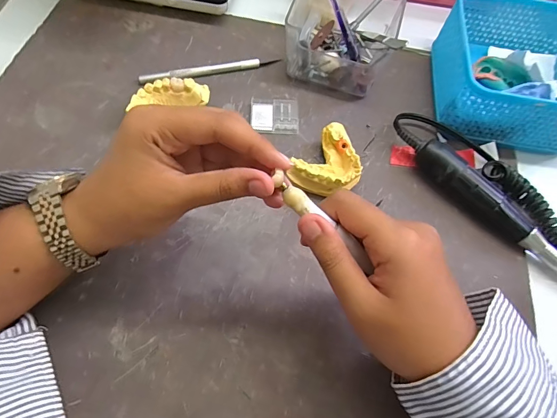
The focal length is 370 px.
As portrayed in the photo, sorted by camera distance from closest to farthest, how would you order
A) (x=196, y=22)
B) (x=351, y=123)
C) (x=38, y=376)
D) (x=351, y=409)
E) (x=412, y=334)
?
1. (x=412, y=334)
2. (x=38, y=376)
3. (x=351, y=409)
4. (x=351, y=123)
5. (x=196, y=22)

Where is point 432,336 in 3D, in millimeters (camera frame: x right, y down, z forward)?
(76, 63, 185)

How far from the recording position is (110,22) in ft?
1.264

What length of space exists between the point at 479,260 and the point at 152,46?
36.3 centimetres

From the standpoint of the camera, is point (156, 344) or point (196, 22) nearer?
point (156, 344)

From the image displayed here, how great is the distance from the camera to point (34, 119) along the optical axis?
1.073 feet

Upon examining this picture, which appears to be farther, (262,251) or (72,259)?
(262,251)

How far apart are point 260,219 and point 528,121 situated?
0.794 ft

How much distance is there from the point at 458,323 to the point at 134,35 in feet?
1.263

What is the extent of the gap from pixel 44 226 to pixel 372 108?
0.287 metres

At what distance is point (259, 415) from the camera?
24.3 centimetres

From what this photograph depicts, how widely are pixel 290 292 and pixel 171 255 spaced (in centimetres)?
9.6

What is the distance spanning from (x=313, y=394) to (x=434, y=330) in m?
0.107

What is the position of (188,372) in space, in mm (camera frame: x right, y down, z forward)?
(-61, 111, 251)

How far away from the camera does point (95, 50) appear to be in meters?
0.365

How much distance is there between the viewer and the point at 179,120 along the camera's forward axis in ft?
0.621

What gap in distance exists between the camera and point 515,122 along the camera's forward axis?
0.318m

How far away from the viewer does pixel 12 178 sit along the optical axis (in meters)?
0.213

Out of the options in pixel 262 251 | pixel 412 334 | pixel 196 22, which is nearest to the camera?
pixel 412 334

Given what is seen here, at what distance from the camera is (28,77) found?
34.5 centimetres

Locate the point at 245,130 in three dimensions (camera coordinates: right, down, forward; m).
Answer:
(-0.017, -0.040, 0.192)

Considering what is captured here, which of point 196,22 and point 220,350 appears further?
point 196,22

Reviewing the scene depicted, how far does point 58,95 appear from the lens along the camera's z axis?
341mm
